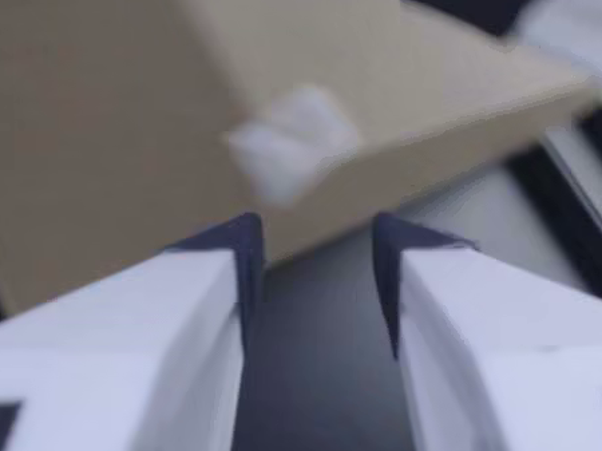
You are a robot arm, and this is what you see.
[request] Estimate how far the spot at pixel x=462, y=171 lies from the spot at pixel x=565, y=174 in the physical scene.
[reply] 11.7cm
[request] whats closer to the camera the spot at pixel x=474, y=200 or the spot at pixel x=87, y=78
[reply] The spot at pixel x=87, y=78
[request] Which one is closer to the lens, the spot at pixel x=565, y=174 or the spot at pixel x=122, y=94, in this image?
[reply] The spot at pixel x=122, y=94
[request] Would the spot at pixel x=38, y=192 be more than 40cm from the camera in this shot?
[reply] No
